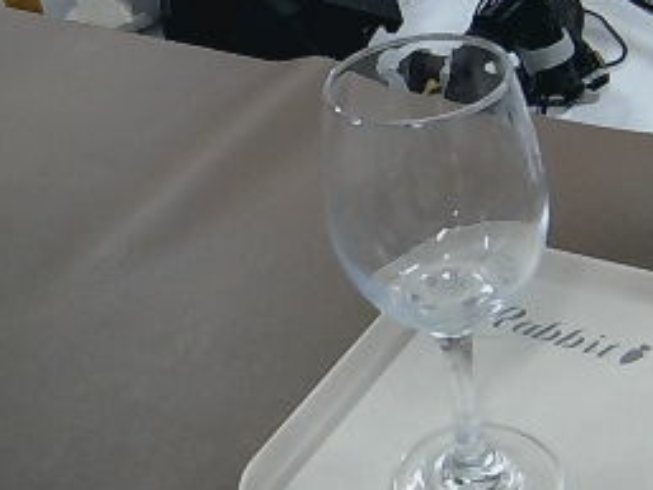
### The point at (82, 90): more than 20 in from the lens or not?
yes

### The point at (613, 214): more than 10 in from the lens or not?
yes

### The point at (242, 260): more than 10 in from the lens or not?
yes

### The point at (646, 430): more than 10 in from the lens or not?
yes

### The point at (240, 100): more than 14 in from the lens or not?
yes

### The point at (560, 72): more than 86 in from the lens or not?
no

